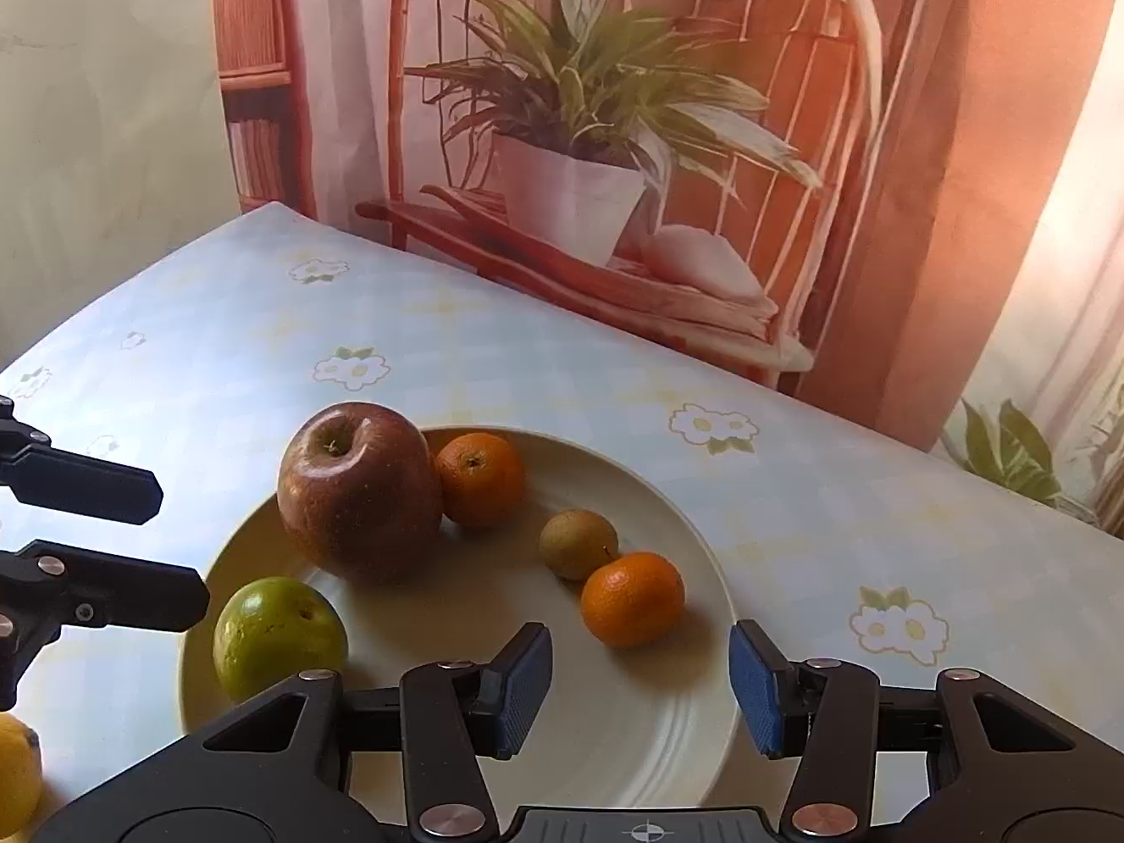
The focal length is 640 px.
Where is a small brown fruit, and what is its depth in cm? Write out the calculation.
Pixel: (578, 543)
Edges: (546, 566), (607, 520)
Span in pixels = sqrt((607 - 546)^2 + (566 - 520)^2) = 76 px
Real span: about 2.9 cm
Distance from the camera = focal length * real span / span in pixels = 640 * 2.9 / 76 = 24.4 cm
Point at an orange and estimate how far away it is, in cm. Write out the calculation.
Pixel: (481, 479)
Edges: (471, 433), (493, 528)
Span in pixels = sqrt((493 - 471)^2 + (528 - 433)^2) = 98 px
Real span: about 3.8 cm
Distance from the camera = focal length * real span / span in pixels = 640 * 3.8 / 98 = 24.8 cm
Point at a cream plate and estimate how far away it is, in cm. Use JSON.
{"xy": [636, 742], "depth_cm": 19.7}
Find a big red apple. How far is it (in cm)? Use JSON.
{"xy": [361, 492], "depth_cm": 19.3}
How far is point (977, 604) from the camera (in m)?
0.257
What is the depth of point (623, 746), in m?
0.196
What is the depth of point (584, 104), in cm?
38.7
